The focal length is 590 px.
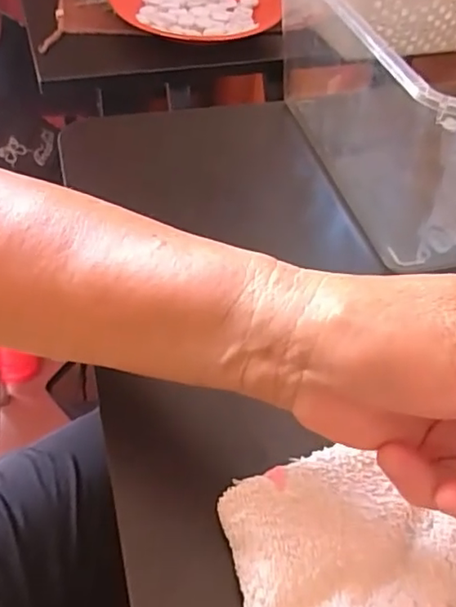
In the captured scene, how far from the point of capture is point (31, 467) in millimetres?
462

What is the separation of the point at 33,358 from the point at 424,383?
1.078m

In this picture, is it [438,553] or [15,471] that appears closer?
[438,553]

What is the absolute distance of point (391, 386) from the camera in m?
0.192

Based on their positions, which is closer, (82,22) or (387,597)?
(387,597)

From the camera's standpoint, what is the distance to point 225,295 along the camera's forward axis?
0.221 metres

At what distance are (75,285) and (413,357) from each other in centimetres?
14.0

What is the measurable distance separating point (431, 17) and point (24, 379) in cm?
95.6

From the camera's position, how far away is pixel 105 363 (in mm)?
273

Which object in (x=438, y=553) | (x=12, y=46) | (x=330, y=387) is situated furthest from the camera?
(x=12, y=46)

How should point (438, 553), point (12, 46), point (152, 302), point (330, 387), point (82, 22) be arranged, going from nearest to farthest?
point (330, 387)
point (152, 302)
point (438, 553)
point (82, 22)
point (12, 46)

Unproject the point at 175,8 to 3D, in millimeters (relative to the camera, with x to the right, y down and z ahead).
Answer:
(-60, -335, 633)

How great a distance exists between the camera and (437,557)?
25.8cm

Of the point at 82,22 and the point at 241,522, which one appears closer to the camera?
the point at 241,522

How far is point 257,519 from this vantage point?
0.261 metres

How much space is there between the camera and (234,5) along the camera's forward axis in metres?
0.652

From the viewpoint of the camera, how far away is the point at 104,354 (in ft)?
0.880

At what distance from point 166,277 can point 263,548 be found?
0.119 metres

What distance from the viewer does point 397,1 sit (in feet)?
1.847

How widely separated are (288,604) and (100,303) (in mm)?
139

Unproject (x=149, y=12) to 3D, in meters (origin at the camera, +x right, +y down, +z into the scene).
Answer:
(-0.088, -0.329, 0.632)

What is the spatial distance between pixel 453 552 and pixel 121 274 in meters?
0.184

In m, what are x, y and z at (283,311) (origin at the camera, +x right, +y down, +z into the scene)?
(0.020, 0.002, 0.209)
